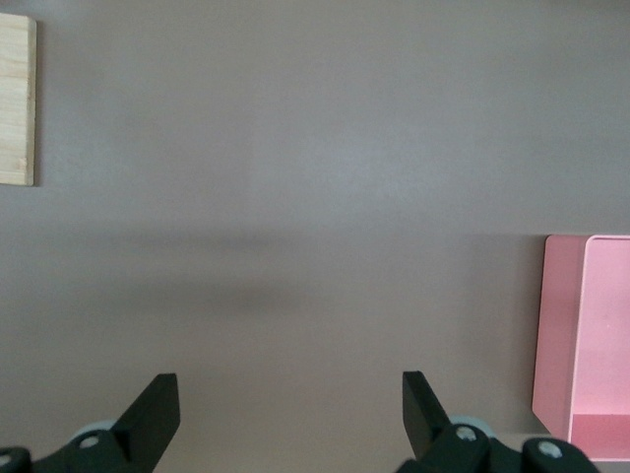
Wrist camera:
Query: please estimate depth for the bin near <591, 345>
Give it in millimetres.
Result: 610 mm
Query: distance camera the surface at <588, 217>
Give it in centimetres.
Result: 59.6 cm
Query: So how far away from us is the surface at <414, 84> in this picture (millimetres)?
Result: 570 mm
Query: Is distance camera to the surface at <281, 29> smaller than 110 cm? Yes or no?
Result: yes
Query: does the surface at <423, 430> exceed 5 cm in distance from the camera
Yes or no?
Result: yes
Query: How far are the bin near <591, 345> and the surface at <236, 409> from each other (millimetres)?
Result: 582 mm
